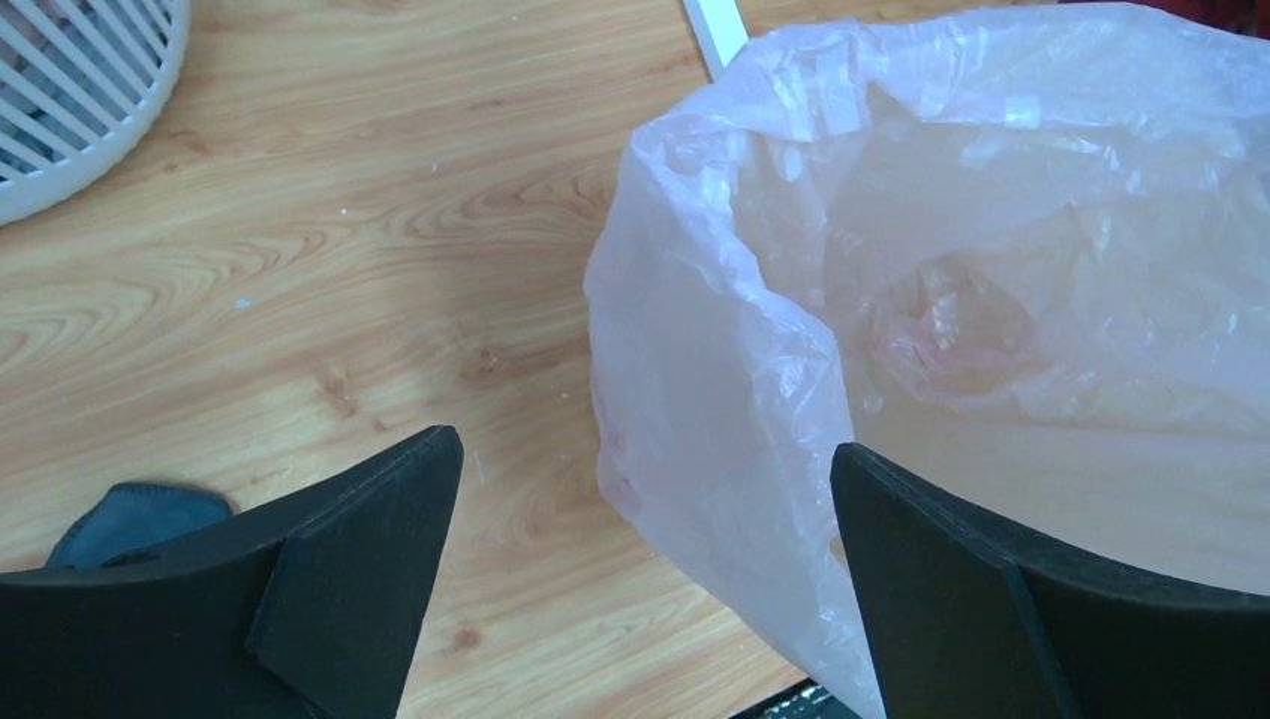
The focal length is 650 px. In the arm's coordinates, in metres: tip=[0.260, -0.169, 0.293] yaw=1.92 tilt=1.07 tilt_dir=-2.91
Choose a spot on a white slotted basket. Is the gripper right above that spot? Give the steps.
White slotted basket: pixel (90, 51)
Spot straight below the gripper: (557, 472)
Gap right in the image ≈ -0.234 m
Gap up in the image ≈ 0.186 m
Image right, in the arm's axes = (cos(yaw), sin(yaw)) = (cos(1.92), sin(1.92)) = (-0.342, 0.940)
Image up, in the arm's axes = (-sin(yaw), cos(yaw)) = (-0.940, -0.342)
Move = gap right × image right + gap up × image up = -0.234 × (-0.342, 0.940) + 0.186 × (-0.940, -0.342) = (-0.095, -0.284) m
New position = tip + move = (0.260, -0.169) + (-0.095, -0.284) = (0.165, -0.453) m
Distance to move = √((-0.095)² + (-0.284)²) = 0.299 m
Lined up (within 0.02 m)? 0.299 ≥ 0.02, so no
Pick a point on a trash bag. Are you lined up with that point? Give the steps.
Trash bag: pixel (1047, 223)
Spot straight below the gripper: (557, 472)
Gap right in the image ≈ 0.184 m
Gap up in the image ≈ 0.101 m
Image right, in the arm's axes = (cos(yaw), sin(yaw)) = (cos(1.92), sin(1.92)) = (-0.342, 0.940)
Image up, in the arm's axes = (-sin(yaw), cos(yaw)) = (-0.940, -0.342)
Move = gap right × image right + gap up × image up = 0.184 × (-0.342, 0.940) + 0.101 × (-0.940, -0.342) = (-0.158, 0.138) m
New position = tip + move = (0.260, -0.169) + (-0.158, 0.138) = (0.102, -0.031) m
Distance to move = √((-0.158)² + 0.138²) = 0.210 m
Lined up (within 0.02 m)? 0.210 ≥ 0.02, so no
